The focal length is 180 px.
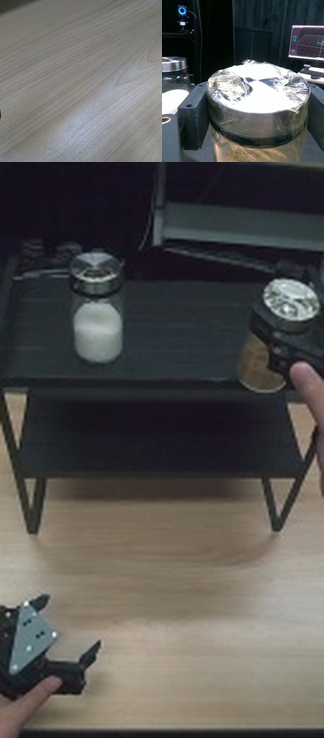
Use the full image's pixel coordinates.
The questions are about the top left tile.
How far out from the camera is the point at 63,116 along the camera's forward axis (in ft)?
0.445

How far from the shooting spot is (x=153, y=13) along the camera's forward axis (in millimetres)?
251

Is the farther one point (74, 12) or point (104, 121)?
point (74, 12)

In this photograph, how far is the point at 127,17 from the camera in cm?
24.4

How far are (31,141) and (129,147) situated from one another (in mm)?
65

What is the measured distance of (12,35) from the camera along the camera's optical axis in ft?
0.707

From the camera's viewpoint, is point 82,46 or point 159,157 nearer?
point 159,157

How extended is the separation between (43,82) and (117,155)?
0.085m

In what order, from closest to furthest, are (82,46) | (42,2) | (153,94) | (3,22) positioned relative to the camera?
(153,94), (82,46), (3,22), (42,2)

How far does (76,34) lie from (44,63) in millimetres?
62

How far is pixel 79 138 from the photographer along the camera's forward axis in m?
0.124

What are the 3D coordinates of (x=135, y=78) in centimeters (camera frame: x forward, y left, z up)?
(16.4, -4.9, 0.3)

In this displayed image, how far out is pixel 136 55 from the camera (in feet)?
0.615

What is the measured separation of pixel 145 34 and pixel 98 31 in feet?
0.182

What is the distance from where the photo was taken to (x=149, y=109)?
0.463 feet

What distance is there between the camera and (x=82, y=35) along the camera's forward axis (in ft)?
0.701

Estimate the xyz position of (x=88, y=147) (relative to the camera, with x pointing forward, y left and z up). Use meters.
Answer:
(0.120, -0.005, -0.043)
